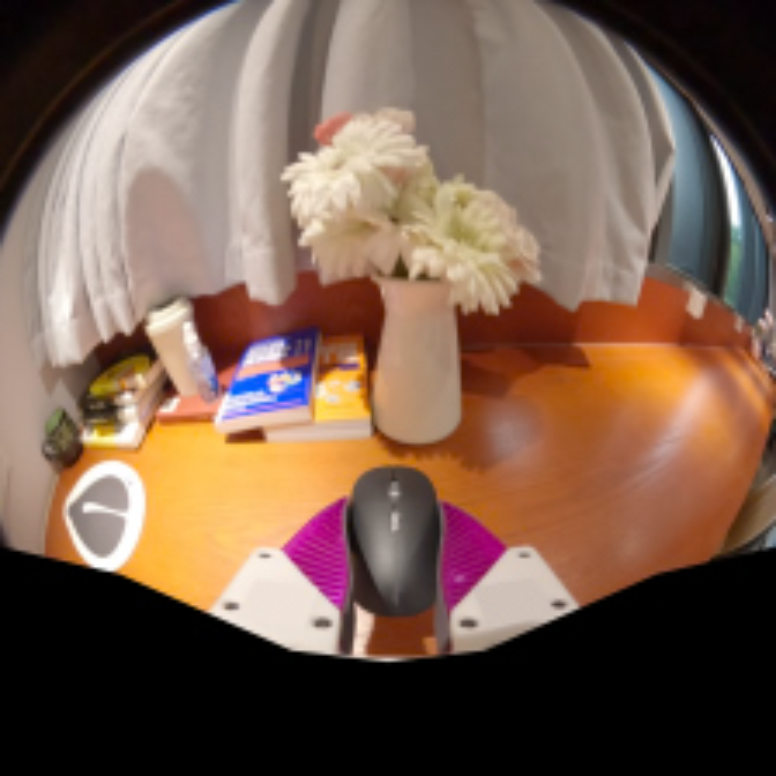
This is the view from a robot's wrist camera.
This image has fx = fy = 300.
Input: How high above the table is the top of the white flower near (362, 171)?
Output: 365 millimeters.
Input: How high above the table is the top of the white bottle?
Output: 154 millimeters.
